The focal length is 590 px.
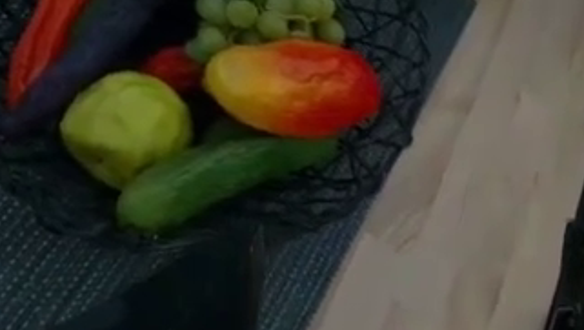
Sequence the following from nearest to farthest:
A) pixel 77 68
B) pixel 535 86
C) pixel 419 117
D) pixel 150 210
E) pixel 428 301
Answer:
pixel 150 210 < pixel 77 68 < pixel 428 301 < pixel 419 117 < pixel 535 86

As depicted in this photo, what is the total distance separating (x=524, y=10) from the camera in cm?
61.5

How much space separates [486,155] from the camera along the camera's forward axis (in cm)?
54.0

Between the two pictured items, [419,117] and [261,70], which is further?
[419,117]

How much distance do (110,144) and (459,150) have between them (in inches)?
12.33

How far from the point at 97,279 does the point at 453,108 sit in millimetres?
336

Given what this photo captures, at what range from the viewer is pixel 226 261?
0.087 metres

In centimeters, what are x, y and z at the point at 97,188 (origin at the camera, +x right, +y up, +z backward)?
(-12.1, -1.5, -39.1)

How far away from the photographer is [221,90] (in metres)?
0.353

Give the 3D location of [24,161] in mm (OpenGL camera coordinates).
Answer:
(-155, 2, -367)

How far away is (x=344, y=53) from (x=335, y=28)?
4.7 centimetres

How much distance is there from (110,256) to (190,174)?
0.328 feet

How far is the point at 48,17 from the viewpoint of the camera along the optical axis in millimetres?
384

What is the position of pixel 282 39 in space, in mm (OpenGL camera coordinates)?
(-5, 83, -392)

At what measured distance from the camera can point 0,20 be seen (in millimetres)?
415

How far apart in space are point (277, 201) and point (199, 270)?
14.23 inches

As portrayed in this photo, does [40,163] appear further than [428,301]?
No

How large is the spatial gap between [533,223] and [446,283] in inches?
4.75

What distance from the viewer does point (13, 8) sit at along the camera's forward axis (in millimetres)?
419

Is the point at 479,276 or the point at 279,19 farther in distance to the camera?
the point at 479,276

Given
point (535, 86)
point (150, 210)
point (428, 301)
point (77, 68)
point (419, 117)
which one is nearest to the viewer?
point (150, 210)

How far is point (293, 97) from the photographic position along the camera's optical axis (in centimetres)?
35.3

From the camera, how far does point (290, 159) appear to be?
1.261 ft
